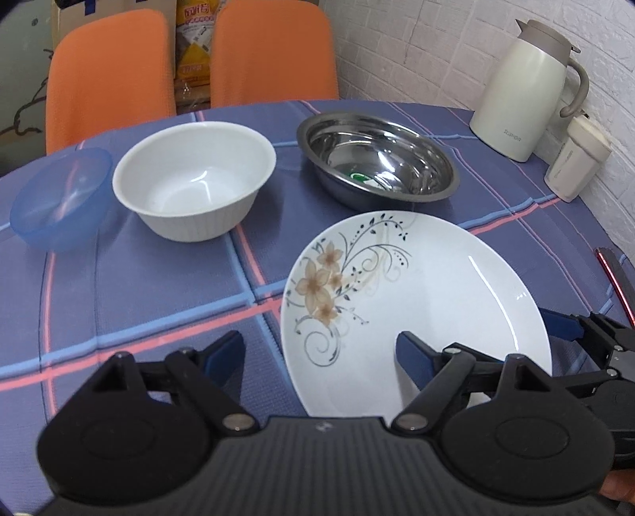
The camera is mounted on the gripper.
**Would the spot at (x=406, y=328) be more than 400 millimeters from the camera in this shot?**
No.

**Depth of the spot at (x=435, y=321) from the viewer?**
184 millimeters.

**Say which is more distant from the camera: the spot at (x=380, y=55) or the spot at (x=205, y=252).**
The spot at (x=380, y=55).

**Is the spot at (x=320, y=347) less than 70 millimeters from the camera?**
No.

